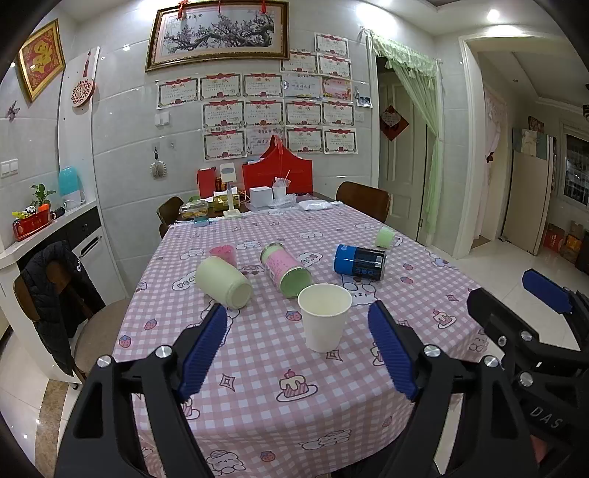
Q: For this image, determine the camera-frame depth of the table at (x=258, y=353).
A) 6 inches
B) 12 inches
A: B)
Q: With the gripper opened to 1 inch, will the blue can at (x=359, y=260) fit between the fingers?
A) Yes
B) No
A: B)
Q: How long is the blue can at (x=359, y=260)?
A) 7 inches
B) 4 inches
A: B)
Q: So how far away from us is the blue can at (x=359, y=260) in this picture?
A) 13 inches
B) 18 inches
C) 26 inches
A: B)
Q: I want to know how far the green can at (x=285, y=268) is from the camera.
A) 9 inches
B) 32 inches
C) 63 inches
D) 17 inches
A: D)
